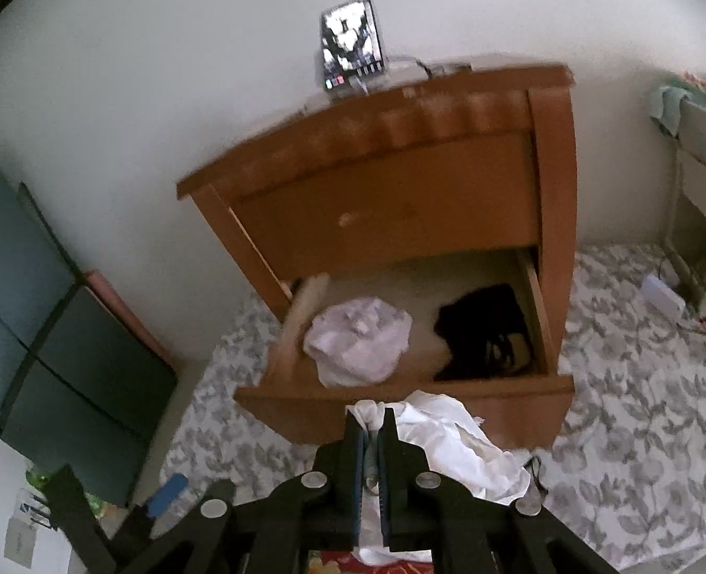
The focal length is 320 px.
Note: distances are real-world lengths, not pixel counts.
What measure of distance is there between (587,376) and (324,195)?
0.524 meters

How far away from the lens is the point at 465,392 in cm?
25.9

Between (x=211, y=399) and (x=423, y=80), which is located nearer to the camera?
(x=423, y=80)

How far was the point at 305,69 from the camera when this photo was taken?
0.589 m

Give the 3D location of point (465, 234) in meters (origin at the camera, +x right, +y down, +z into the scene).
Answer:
(0.135, -0.066, 0.375)

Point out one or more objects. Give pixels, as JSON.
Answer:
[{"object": "phone", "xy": [352, 39]}, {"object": "drawer", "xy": [407, 392]}]

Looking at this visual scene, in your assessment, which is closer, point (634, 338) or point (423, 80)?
point (423, 80)

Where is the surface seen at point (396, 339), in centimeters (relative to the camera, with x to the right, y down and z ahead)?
(6.0, 7.2, 43.9)

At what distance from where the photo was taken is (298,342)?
49.1 centimetres

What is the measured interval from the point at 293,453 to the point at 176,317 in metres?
1.120

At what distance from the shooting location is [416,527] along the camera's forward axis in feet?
0.194

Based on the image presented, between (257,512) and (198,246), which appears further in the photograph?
(198,246)

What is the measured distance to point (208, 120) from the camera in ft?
2.325

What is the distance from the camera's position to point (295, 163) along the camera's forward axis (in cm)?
35.2

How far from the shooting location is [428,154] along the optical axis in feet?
1.041

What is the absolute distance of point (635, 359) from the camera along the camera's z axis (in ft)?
1.368

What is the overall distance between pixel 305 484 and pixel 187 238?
44.24 inches

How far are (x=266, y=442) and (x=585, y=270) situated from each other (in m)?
0.820
